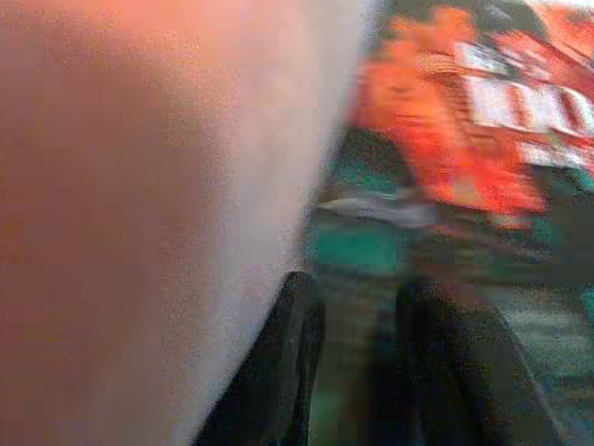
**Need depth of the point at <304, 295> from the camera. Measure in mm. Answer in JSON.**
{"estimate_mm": 86}

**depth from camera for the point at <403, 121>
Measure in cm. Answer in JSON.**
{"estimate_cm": 14.2}

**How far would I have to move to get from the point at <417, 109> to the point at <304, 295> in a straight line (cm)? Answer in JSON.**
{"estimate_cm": 8.3}

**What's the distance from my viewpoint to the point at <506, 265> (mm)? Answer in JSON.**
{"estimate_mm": 117}

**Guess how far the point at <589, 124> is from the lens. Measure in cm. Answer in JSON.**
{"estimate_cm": 15.2}

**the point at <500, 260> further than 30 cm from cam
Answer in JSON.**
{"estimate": false}

